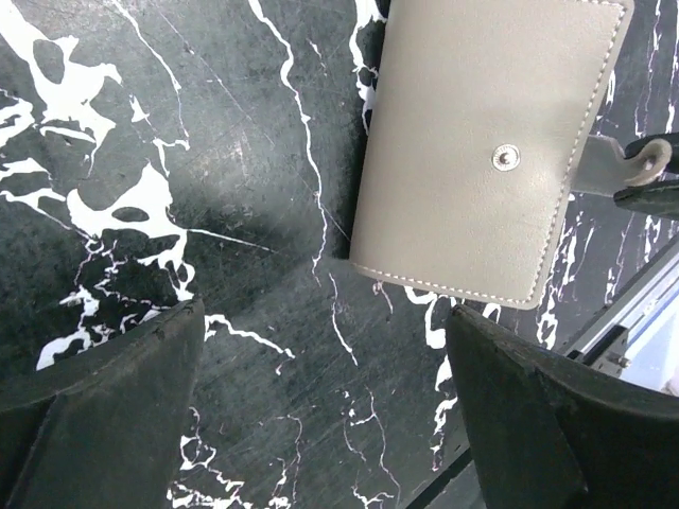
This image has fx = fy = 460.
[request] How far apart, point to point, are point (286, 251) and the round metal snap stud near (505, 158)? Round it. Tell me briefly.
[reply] Close to 8cm.
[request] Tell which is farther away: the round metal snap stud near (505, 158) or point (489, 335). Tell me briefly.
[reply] The round metal snap stud near (505, 158) is farther.
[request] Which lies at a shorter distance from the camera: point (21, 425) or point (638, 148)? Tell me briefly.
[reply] I'd say point (21, 425).
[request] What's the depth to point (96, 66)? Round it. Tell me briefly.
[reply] 11cm.
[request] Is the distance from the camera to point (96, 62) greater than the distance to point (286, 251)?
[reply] No
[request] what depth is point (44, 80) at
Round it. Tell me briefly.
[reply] I'd estimate 11cm.
